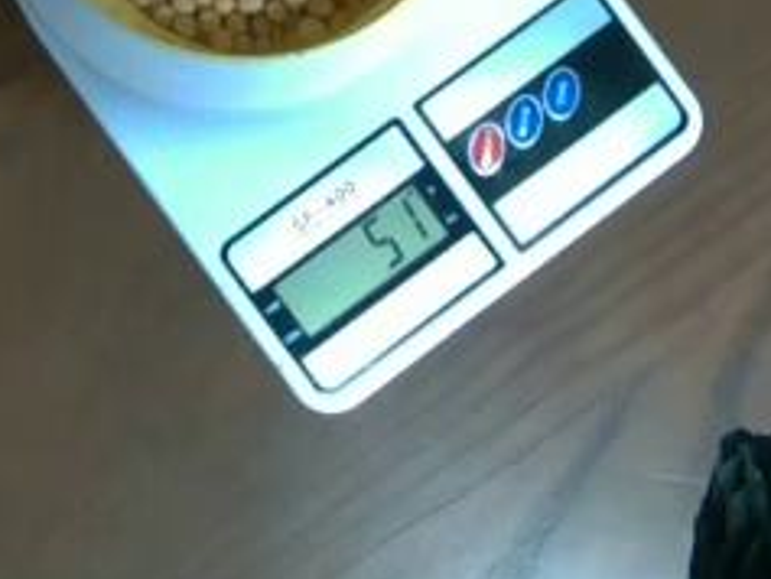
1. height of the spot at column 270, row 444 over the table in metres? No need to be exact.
Its height is 0.00 meters.
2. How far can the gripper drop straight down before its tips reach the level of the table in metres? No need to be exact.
The drop is 0.24 meters.
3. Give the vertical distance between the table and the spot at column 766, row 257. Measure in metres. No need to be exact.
It's 0.00 meters up.
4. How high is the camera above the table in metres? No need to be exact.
The camera is at 0.34 meters.
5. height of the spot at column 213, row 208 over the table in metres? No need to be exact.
Its height is 0.02 meters.
